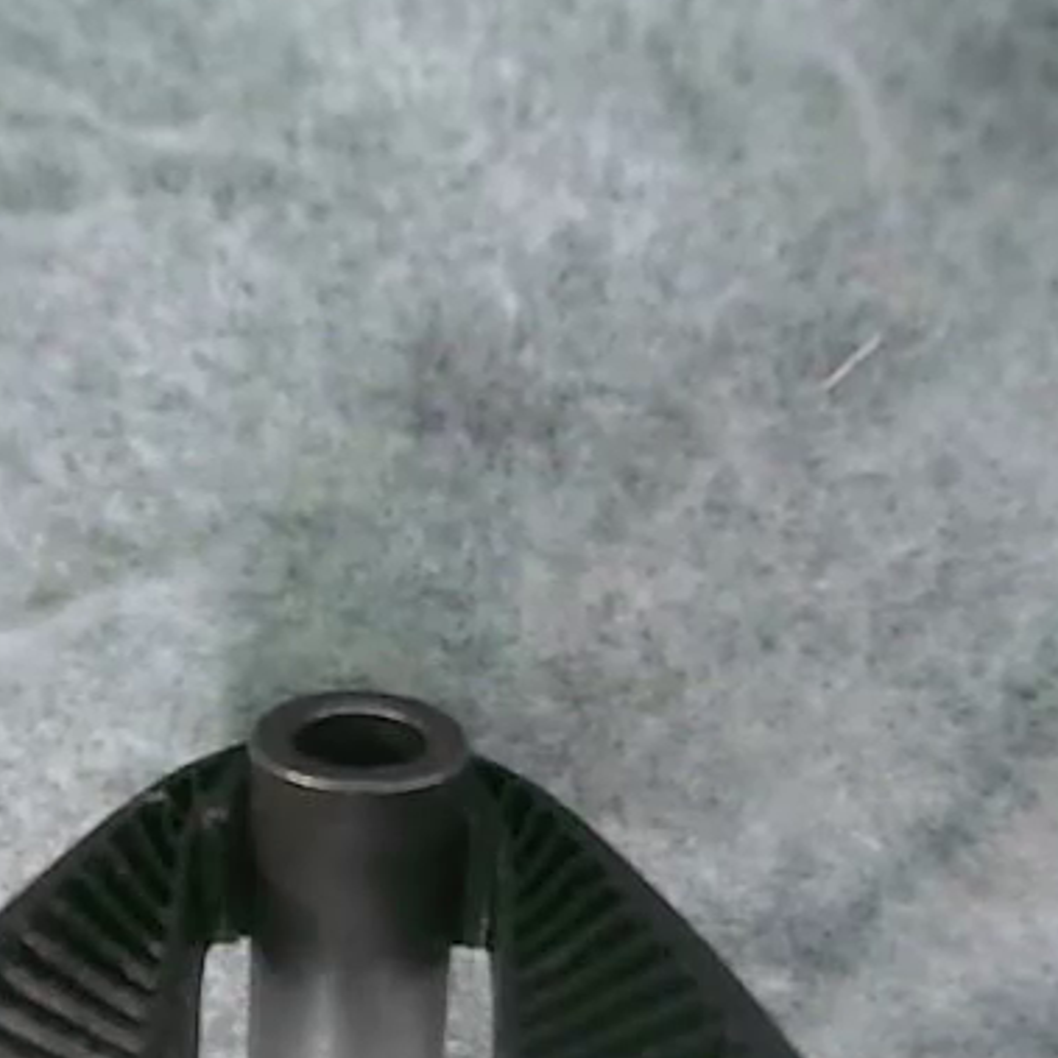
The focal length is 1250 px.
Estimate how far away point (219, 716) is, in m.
0.122
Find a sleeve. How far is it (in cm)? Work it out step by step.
Pixel: (344, 972)
Opposite edges: (248, 906), (468, 918)
Span in the image = √((468 − 248)² + (918 − 906)²) = 220 px
Actual span ≈ 1.9 cm
Distance from the camera = focal length × actual span ÷ span in the image = 1250 × 1.9 ÷ 220 = 10.8 cm
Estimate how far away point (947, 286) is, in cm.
10.5
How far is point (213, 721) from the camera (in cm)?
12.2
